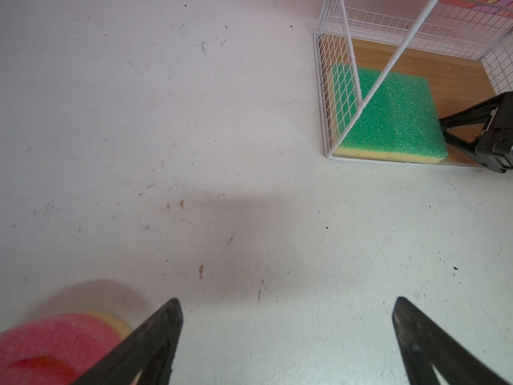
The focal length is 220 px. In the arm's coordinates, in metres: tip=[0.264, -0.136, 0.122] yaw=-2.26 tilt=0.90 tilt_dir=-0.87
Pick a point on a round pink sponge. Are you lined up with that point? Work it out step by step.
Round pink sponge: at (44, 343)
Spot straight below the gripper: (259, 300)
Offset right in the picture ~ -0.134 m
Offset up in the picture ~ -0.020 m
Picture right, in the arm's axes = (cos(yaw), sin(yaw)) = (cos(-2.26), sin(-2.26)) = (-0.636, -0.772)
Picture up, in the arm's axes = (-sin(yaw), cos(yaw)) = (0.772, -0.636)
Move = offset right * picture right + offset up * picture up = -0.134 * (-0.636, -0.772) + (-0.020) * (0.772, -0.636) = (0.070, 0.116) m
New position = tip + move = (0.264, -0.136) + (0.070, 0.116) = (0.334, -0.020) m
Length of the move = sqrt(0.070**2 + 0.116**2) = 0.135 m
Lined up (within 0.02 m)? 0.135 >= 0.02, so no
